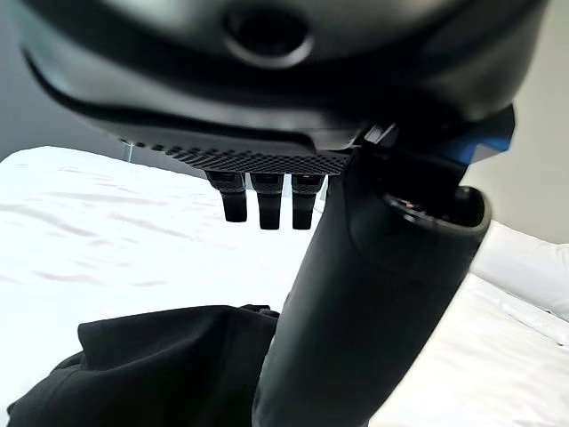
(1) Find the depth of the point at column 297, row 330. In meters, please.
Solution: ~0.083 m
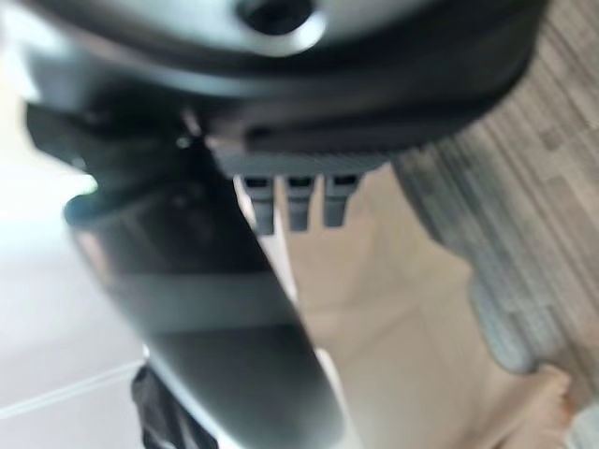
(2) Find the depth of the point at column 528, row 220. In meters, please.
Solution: ~0.594 m
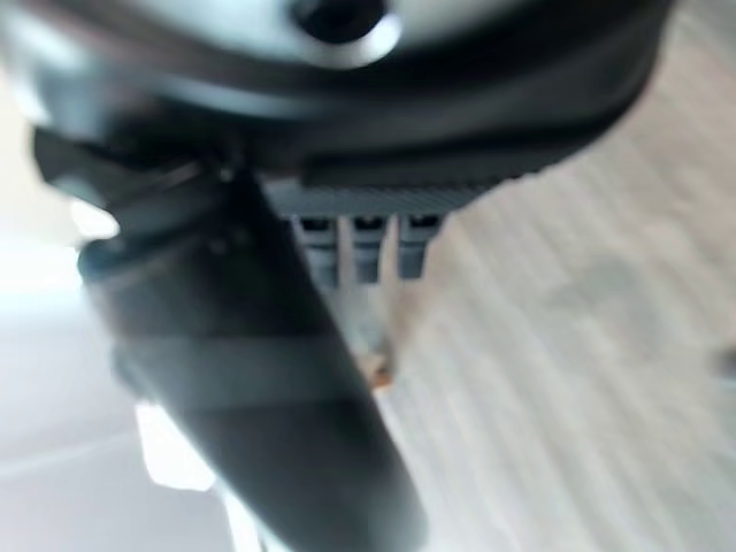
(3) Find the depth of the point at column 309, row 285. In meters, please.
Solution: ~0.067 m
